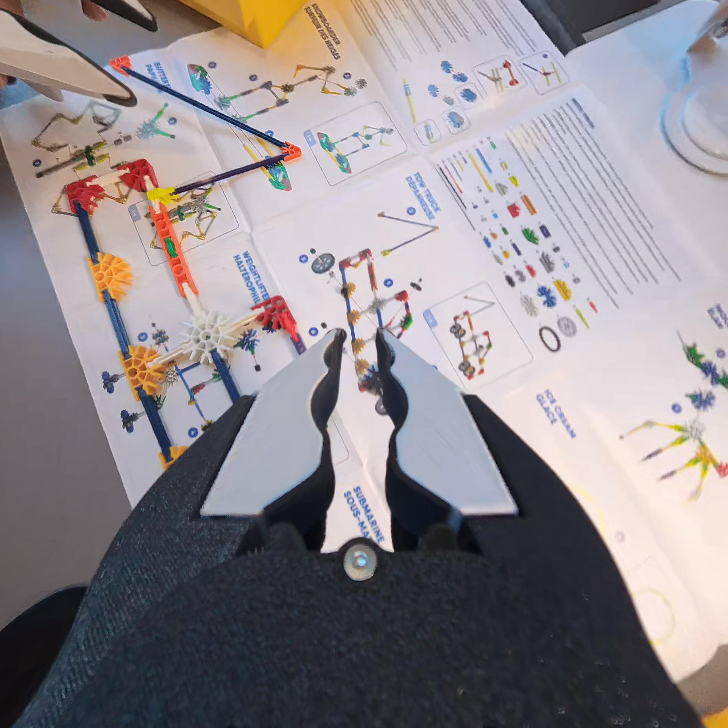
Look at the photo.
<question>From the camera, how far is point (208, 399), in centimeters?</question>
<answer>The depth is 20.8 centimeters.</answer>
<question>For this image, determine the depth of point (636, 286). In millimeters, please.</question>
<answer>Estimated at 219 millimeters.</answer>
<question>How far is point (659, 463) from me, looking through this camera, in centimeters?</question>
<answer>Around 19.8 centimeters.</answer>
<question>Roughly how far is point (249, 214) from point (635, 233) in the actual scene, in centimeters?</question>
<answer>They're about 28.7 centimeters apart.</answer>
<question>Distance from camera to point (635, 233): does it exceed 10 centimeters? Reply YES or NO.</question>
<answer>YES.</answer>
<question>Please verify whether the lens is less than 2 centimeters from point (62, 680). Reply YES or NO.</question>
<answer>NO.</answer>
